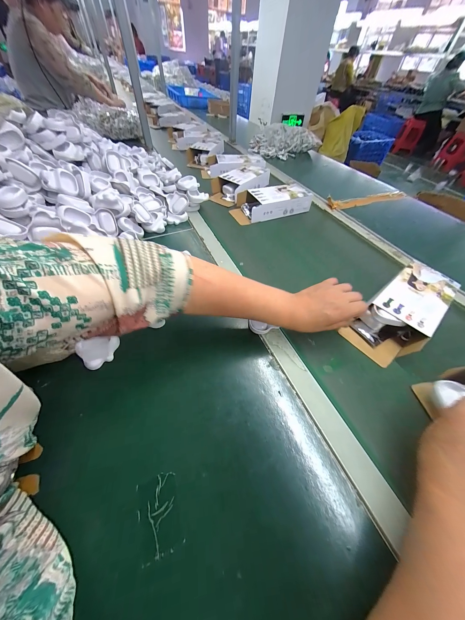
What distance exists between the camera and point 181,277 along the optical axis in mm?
254

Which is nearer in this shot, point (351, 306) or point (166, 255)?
point (166, 255)

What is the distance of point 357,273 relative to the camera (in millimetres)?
544

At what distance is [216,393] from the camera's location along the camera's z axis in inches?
12.38

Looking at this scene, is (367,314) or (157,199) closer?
(367,314)

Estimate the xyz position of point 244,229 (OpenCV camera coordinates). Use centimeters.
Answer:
(3.7, -23.9, 60.3)

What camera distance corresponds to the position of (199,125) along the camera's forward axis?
1.040 m

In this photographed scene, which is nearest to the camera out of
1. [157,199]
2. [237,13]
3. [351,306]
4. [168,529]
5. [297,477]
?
[168,529]

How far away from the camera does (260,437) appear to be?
276mm

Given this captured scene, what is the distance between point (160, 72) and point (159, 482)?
250.9cm

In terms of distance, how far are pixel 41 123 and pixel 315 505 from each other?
0.863 m

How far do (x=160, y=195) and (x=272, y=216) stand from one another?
33.2 cm

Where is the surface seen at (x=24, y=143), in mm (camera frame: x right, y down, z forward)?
(-450, -359, 438)

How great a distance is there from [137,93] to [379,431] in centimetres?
128.1

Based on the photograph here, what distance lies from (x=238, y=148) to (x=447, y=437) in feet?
4.161

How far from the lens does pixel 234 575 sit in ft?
0.670

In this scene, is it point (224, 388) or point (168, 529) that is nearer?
point (168, 529)

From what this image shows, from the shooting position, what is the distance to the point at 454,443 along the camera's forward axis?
0.216 meters

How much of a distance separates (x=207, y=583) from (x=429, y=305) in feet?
1.626

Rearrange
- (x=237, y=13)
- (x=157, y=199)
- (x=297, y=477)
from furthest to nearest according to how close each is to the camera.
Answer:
(x=237, y=13) > (x=157, y=199) > (x=297, y=477)

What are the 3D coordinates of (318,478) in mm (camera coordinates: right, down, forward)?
(107, 209, 251)

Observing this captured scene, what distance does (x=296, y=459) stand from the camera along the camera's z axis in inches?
10.29

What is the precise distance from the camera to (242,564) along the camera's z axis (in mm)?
209
